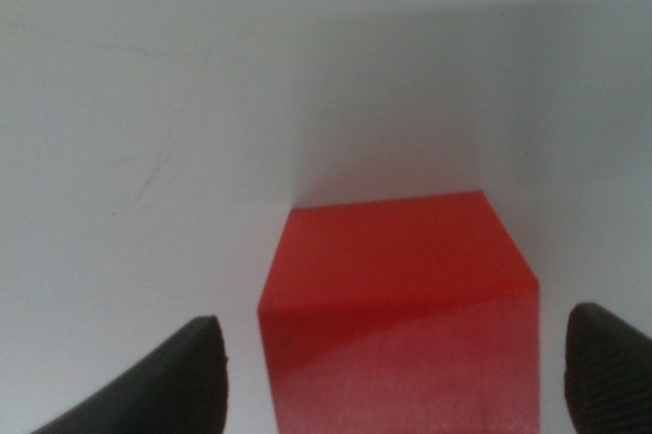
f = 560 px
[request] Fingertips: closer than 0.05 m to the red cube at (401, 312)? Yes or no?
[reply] Yes.
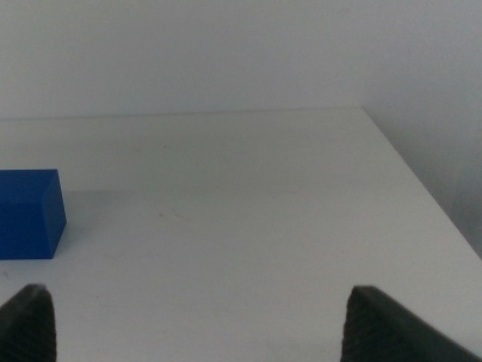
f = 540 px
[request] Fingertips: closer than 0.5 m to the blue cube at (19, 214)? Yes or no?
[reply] Yes.
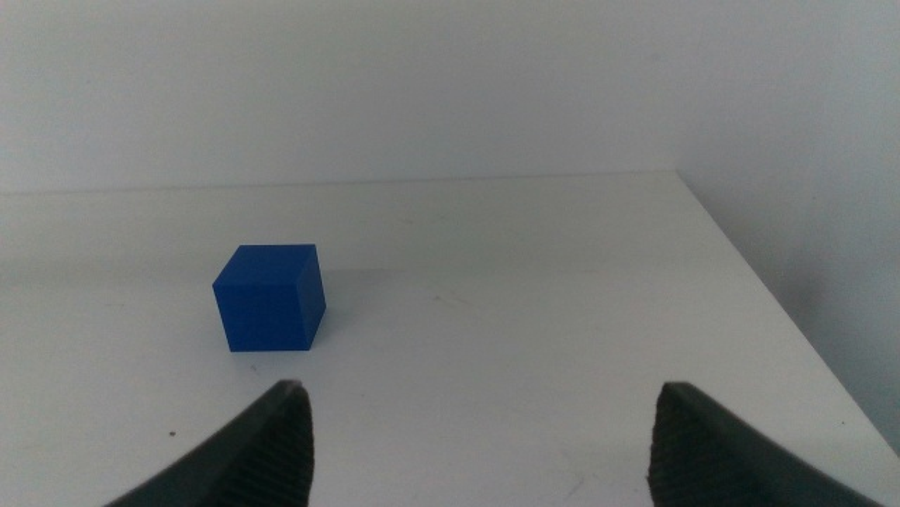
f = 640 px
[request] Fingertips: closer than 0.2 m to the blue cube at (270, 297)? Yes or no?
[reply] No.
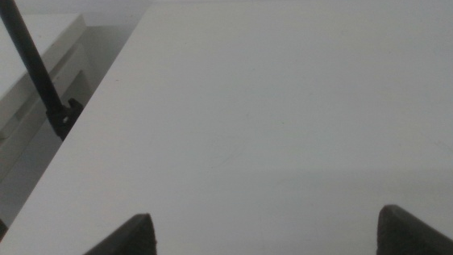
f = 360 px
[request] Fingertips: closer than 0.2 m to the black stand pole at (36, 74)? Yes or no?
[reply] No.
